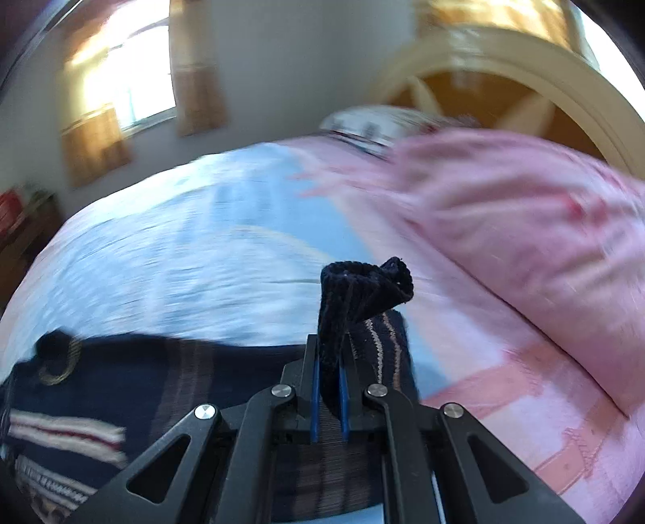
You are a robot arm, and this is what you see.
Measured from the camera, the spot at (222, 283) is 33 cm away.
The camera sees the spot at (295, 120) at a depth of 168 cm.
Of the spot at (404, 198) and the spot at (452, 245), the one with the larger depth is the spot at (404, 198).
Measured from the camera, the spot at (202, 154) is 160 cm away.
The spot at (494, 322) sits 24 cm from the camera.
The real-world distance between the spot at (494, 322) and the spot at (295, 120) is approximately 199 cm.
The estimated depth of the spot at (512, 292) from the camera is 22 cm.
